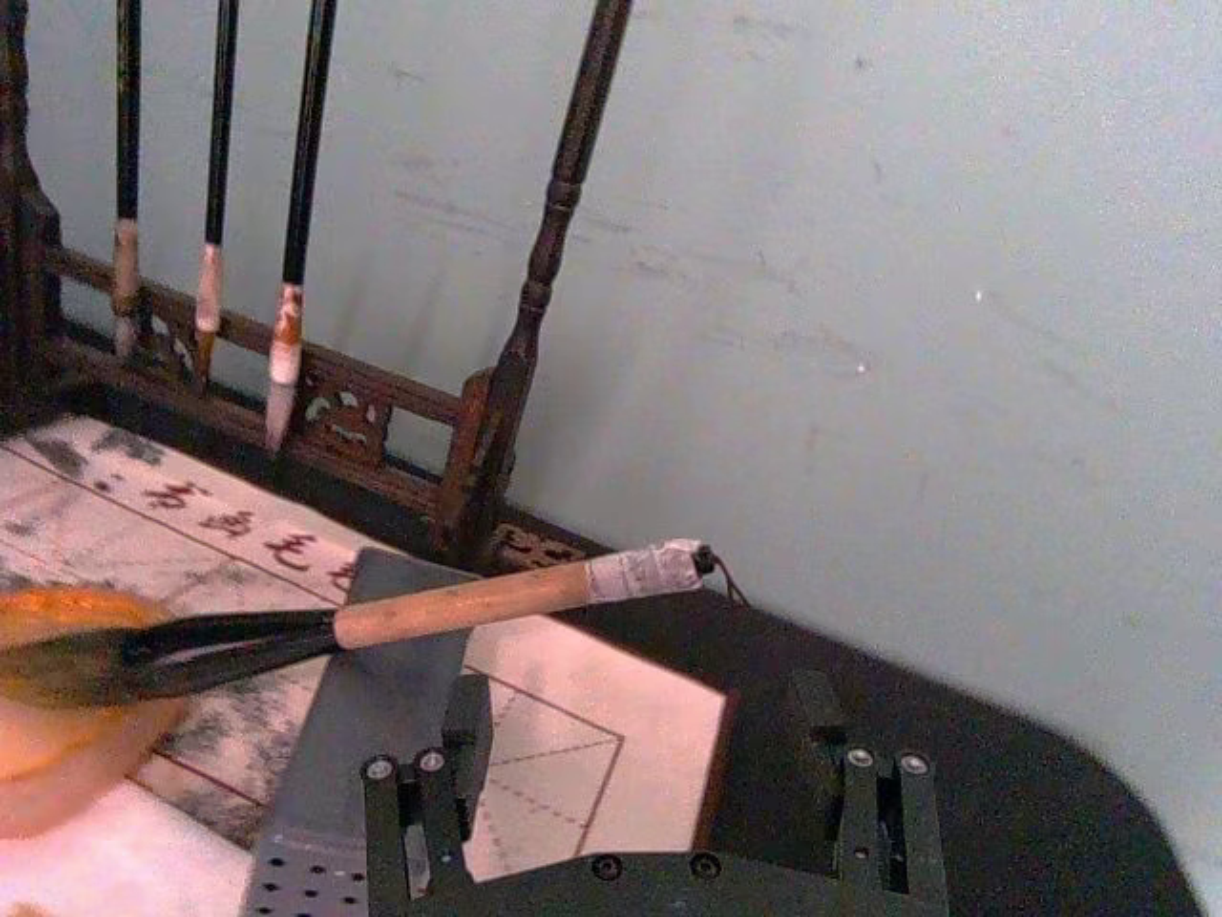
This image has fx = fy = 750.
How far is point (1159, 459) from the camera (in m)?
0.36
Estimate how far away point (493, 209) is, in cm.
41.5
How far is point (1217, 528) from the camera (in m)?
0.36
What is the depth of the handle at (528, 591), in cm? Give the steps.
True size ≈ 11.3 cm
Endpoints: (335, 625), (700, 561)
Size in pixels = sqrt((700 - 335)^2 + (625 - 561)^2) = 371 px
Depth = focal length * true size / size in pixels = 750 * 11.3 / 371 = 22.8 cm
